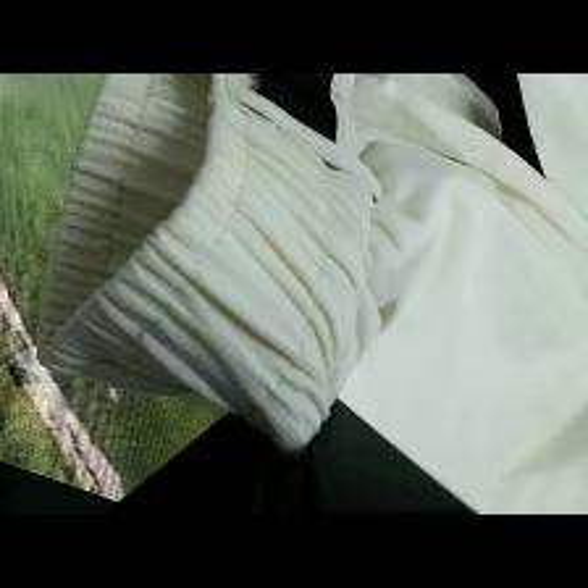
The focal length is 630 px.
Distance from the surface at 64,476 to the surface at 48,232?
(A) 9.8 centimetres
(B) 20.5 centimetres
A
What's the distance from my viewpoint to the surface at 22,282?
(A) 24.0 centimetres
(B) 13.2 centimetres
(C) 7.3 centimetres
A
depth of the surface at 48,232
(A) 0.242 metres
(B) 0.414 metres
A
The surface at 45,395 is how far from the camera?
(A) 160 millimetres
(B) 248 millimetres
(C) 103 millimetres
B
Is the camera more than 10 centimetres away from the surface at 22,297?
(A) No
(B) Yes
B
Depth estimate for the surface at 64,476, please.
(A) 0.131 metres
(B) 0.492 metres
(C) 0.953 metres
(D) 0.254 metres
D
